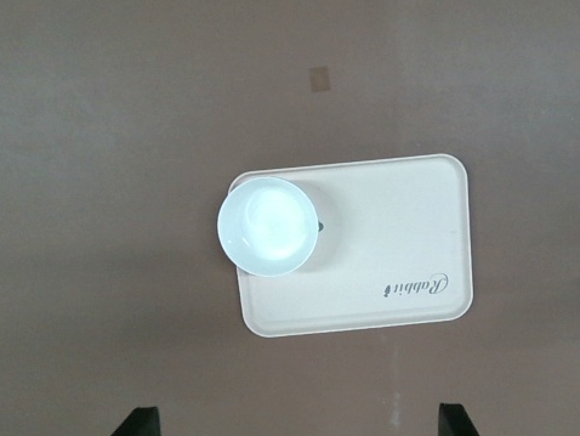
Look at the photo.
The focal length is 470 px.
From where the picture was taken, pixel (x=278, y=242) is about 599 mm away.
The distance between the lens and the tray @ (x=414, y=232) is 600 mm.
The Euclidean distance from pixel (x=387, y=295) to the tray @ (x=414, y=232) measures 91 mm.
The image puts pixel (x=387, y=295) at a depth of 612 mm.
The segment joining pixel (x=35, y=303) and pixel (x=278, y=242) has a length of 338 mm.
